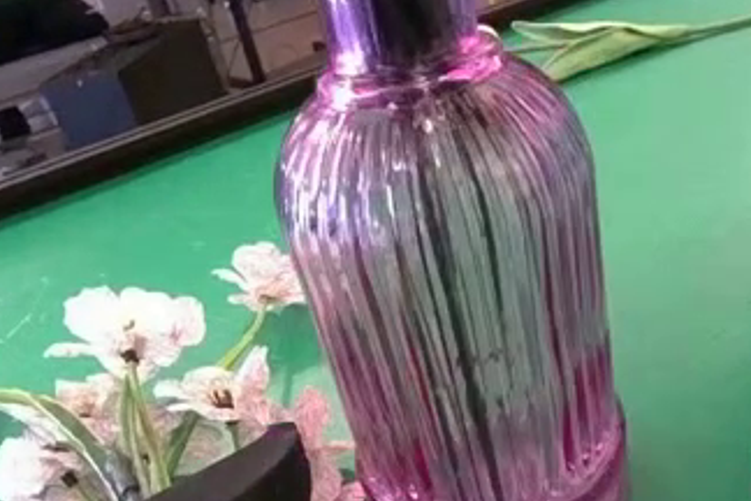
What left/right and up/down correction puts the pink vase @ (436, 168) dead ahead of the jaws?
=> left 0.016 m, up 0.037 m
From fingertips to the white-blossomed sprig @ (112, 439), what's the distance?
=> 0.125 m
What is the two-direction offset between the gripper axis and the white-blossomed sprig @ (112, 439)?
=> left 0.100 m, down 0.034 m
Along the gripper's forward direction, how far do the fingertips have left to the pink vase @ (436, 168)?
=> 0.033 m
